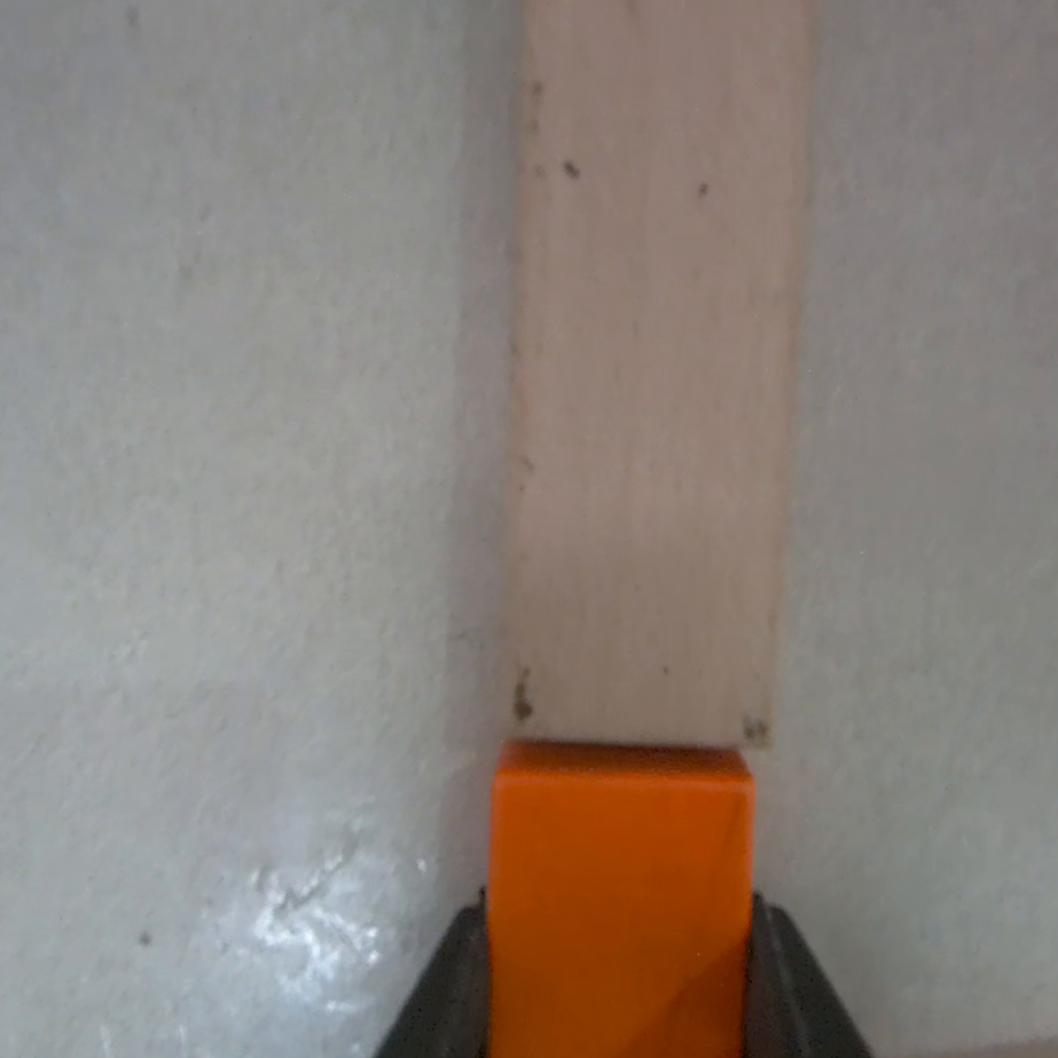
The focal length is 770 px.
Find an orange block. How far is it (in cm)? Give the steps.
Pixel: (621, 849)
Edge pixels: (491, 983), (743, 988)
Size in pixels = √((743 − 491)² + (988 − 983)²) = 252 px
Real size ≈ 2.7 cm
Distance = focal length × real size / size in pixels = 770 × 2.7 / 252 = 8.2 cm
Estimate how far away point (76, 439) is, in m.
0.094
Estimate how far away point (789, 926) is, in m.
0.090
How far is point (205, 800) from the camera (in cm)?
9.7
